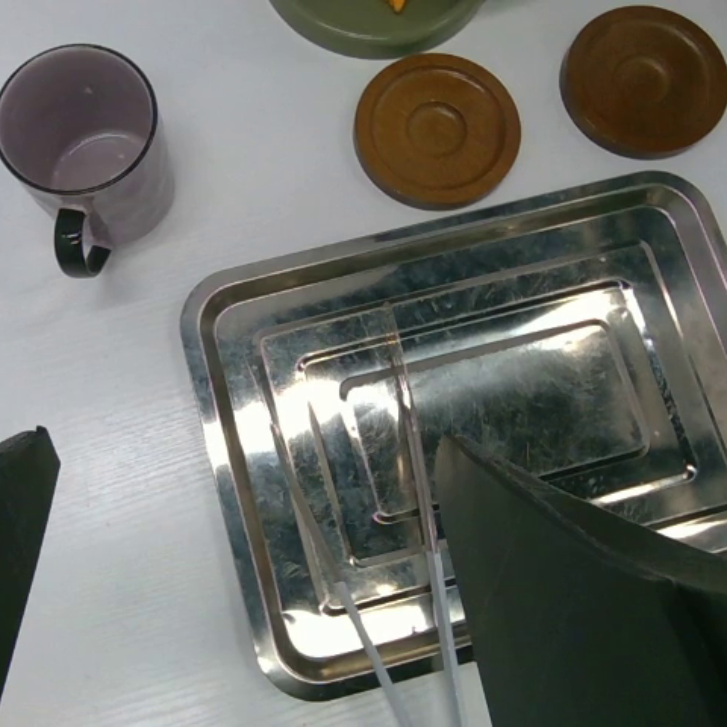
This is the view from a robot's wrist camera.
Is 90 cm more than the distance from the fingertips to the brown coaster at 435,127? yes
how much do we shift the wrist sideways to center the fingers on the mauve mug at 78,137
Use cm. 11.8 cm left
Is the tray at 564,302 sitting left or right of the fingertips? right
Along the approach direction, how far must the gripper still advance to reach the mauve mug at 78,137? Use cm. 29.2 cm
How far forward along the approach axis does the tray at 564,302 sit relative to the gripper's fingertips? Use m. 0.216 m
